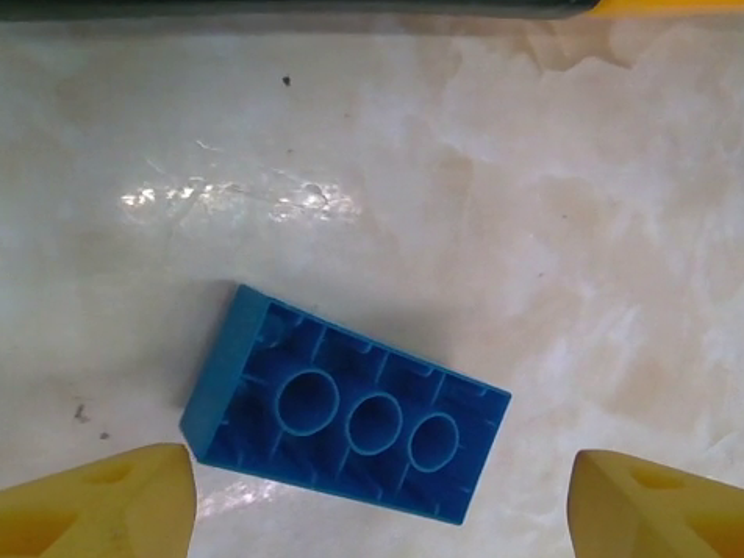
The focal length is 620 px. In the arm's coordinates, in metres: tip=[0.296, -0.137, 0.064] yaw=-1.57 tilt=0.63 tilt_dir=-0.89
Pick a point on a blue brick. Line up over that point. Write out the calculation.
Blue brick: at (305, 404)
Where the gripper would land: (312, 423)
Error right in the image ~ 0.000 m
Error up in the image ~ 0.003 m
Image right, in the arm's axes = (cos(yaw), sin(yaw)) = (cos(-1.57), sin(-1.57)) = (0.001, -1.000)
Image up, in the arm's axes = (-sin(yaw), cos(yaw)) = (1.000, 0.001)
Move = error right * image right + error up * image up = 0.000 * (0.001, -1.000) + 0.003 * (1.000, 0.001) = (0.003, 0.000) m
New position = tip + move = (0.296, -0.137) + (0.003, 0.000) = (0.299, -0.137) m
Distance to move = sqrt(0.003**2 + 0.000**2) = 0.003 m
Lined up before moving (within 0.02 m)? 0.003 < 0.02, so yes
